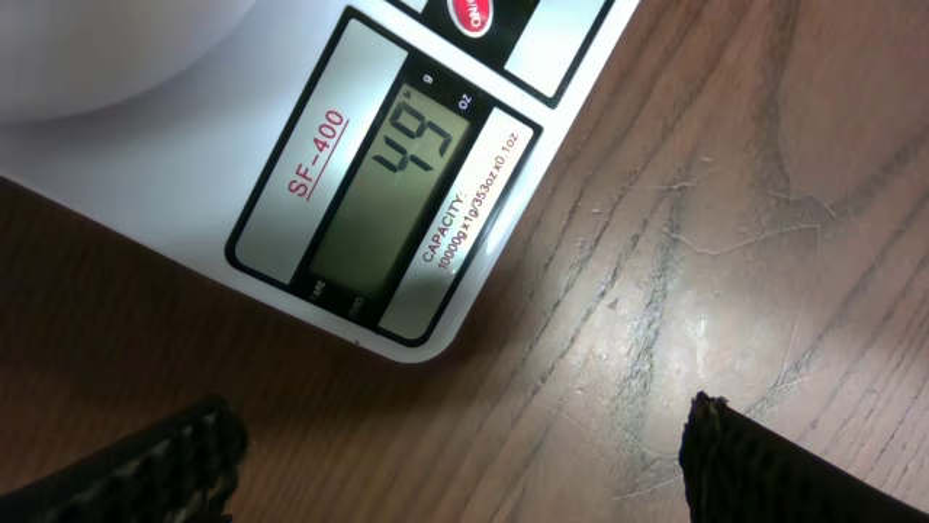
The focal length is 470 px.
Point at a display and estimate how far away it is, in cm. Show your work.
Location: (421, 132)
Opposite edges: (343, 285), (436, 103)
Size in the image = √((436 − 343)² + (285 − 103)²) = 204 px
Real size ≈ 5.3 cm
Distance = focal length × real size / size in the image = 470 × 5.3 / 204 = 12.2 cm
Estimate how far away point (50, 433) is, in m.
0.14
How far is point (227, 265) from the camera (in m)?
0.12
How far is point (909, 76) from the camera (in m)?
0.15
